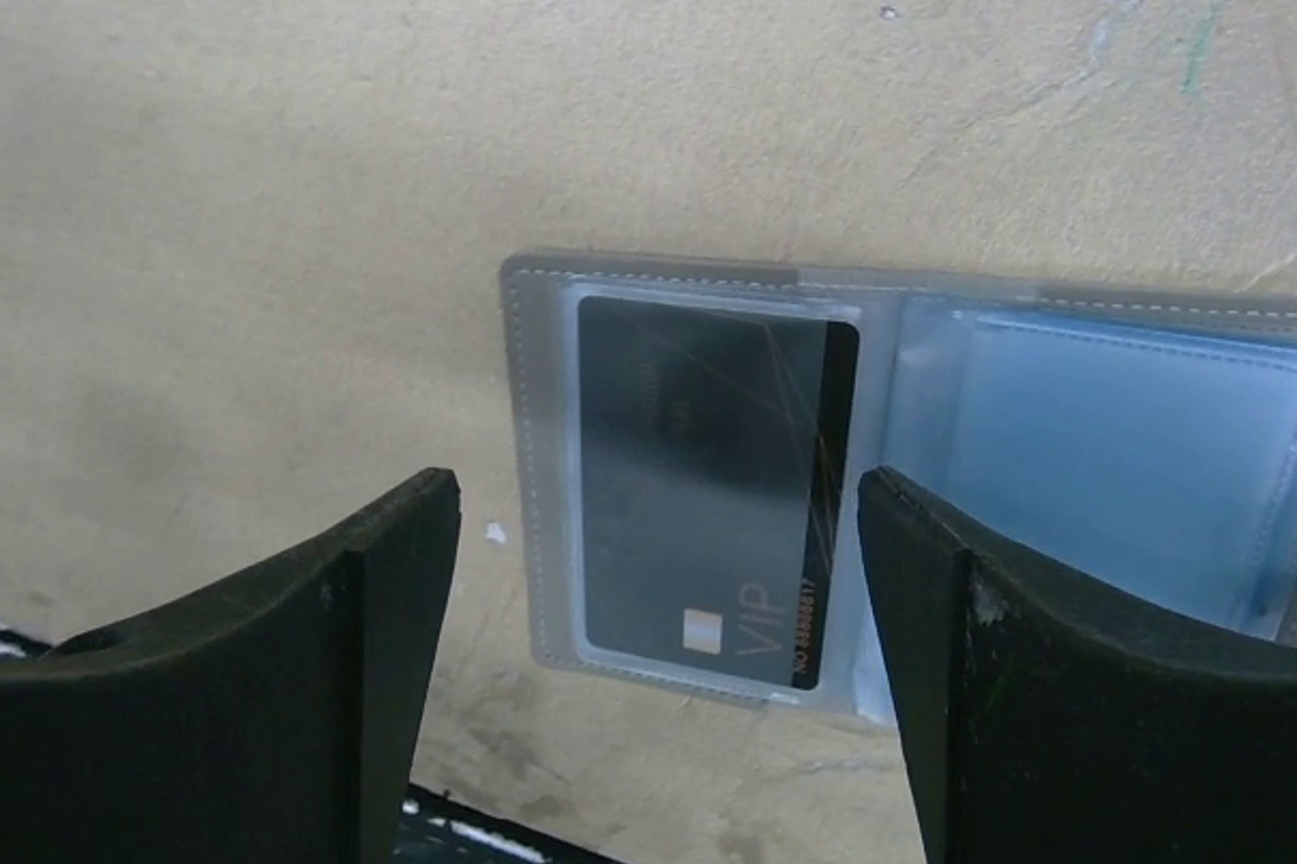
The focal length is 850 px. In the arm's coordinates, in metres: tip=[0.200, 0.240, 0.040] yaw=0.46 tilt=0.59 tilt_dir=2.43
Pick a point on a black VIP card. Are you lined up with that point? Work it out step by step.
Black VIP card: at (704, 483)
Where the gripper would land: (686, 440)
Gap right in the image ≈ 0.003 m
Gap up in the image ≈ -0.009 m
Image right, in the arm's axes = (cos(yaw), sin(yaw)) = (cos(0.46), sin(0.46)) = (0.896, 0.444)
Image up, in the arm's axes = (-sin(yaw), cos(yaw)) = (-0.444, 0.896)
Move = gap right × image right + gap up × image up = 0.003 × (0.896, 0.444) + (-0.009) × (-0.444, 0.896) = (0.007, -0.007) m
New position = tip + move = (0.200, 0.240) + (0.007, -0.007) = (0.207, 0.233) m
Length of the move = √(0.007² + (-0.007)²) = 0.010 m
Lined up (within 0.02 m)? 0.010 < 0.02, so yes
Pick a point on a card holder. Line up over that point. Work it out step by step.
Card holder: at (1111, 440)
Where the gripper would land: (686, 440)
Gap right in the image ≈ 0.076 m
Gap up in the image ≈ 0.008 m
Image right, in the arm's axes = (cos(yaw), sin(yaw)) = (cos(0.46), sin(0.46)) = (0.896, 0.444)
Image up, in the arm's axes = (-sin(yaw), cos(yaw)) = (-0.444, 0.896)
Move = gap right × image right + gap up × image up = 0.076 × (0.896, 0.444) + 0.008 × (-0.444, 0.896) = (0.065, 0.041) m
New position = tip + move = (0.200, 0.240) + (0.065, 0.041) = (0.265, 0.281) m
Length of the move = √(0.065² + 0.041²) = 0.077 m
Already lined up (within 0.02 m)? 0.077 ≥ 0.02, so no
